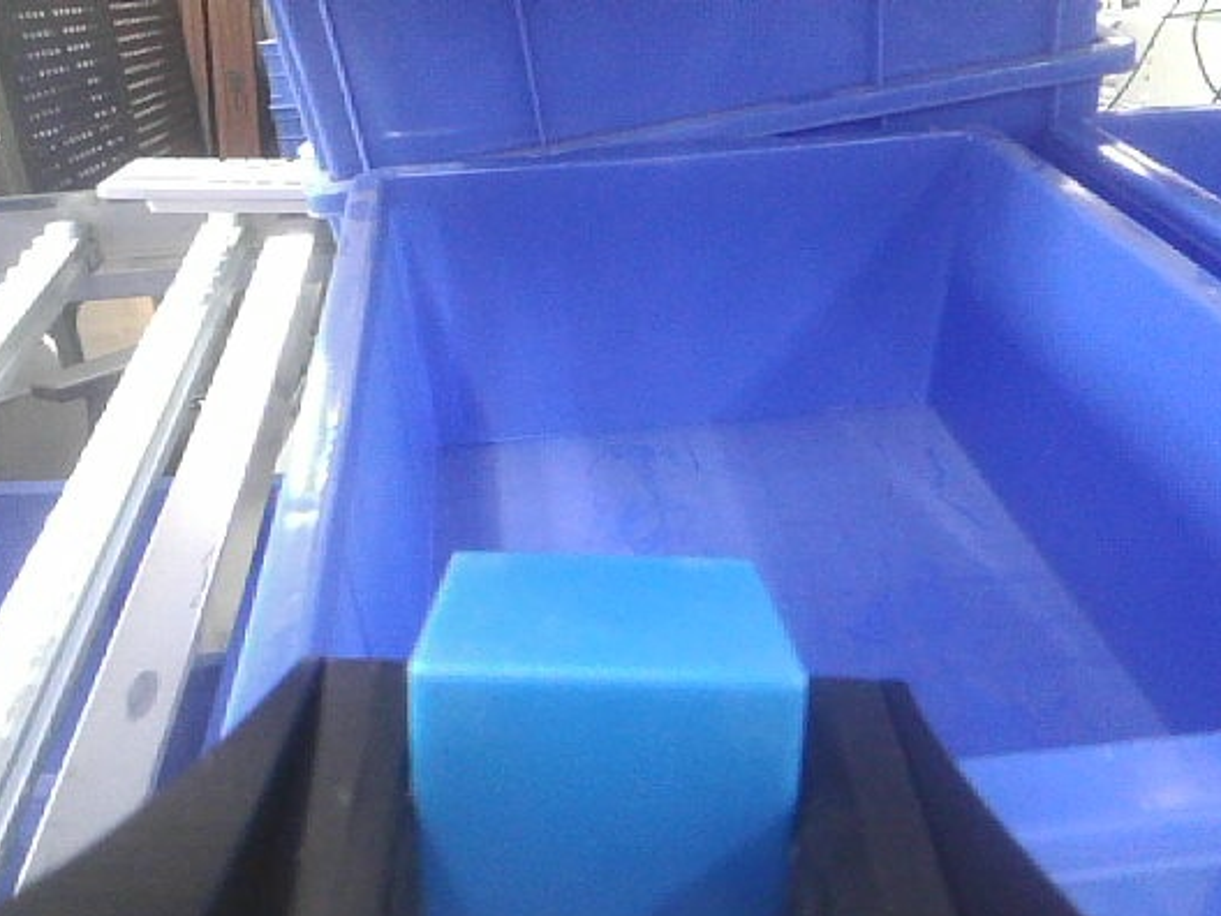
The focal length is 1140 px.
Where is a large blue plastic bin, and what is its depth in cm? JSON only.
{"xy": [428, 79], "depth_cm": 61.0}
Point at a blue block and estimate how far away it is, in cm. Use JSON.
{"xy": [609, 706], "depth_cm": 9.6}
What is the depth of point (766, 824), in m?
0.100
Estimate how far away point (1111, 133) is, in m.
0.649
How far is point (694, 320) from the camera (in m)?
0.645
